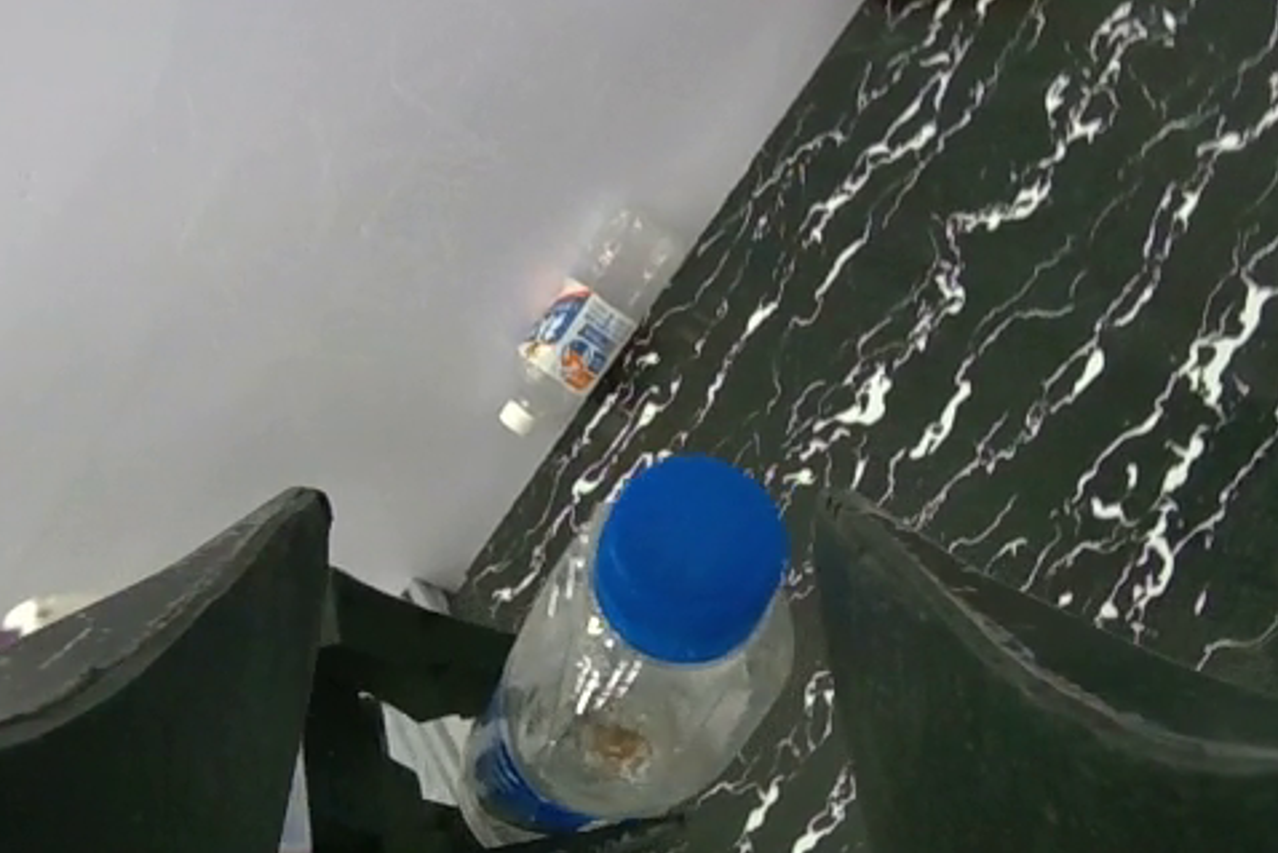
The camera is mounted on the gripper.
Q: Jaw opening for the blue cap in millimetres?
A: around 29 mm
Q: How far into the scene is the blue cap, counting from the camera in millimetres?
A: around 166 mm
